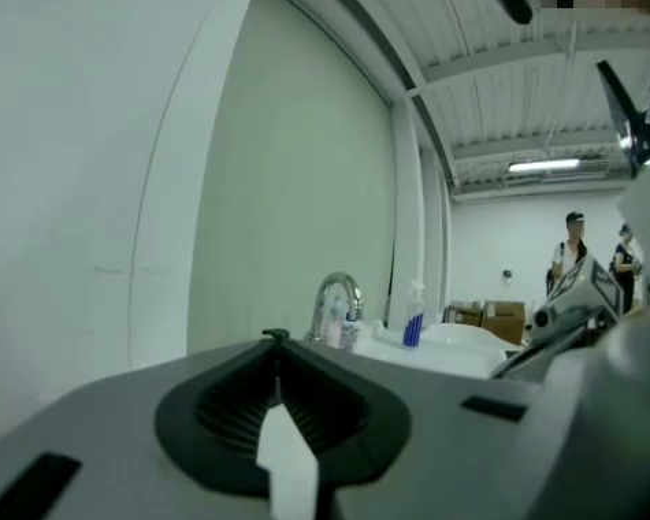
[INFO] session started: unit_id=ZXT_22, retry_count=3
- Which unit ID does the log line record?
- The log line records the unit ID ZXT_22.
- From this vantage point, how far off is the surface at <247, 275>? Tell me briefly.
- 57.8cm, roughly.
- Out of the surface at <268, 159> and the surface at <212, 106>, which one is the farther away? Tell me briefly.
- I'd go with the surface at <268, 159>.
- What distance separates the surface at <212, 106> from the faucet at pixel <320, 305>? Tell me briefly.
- Estimated: 46.9cm.
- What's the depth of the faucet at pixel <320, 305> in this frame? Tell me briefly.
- Roughly 45.4cm from the viewpoint.
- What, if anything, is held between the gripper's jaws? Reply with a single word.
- Unclear
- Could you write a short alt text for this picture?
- A wide-angle view from a robot's camera shows a sink area with a curved metal faucet, while two people stand in the background of a white room.
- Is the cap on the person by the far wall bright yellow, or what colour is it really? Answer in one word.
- Black
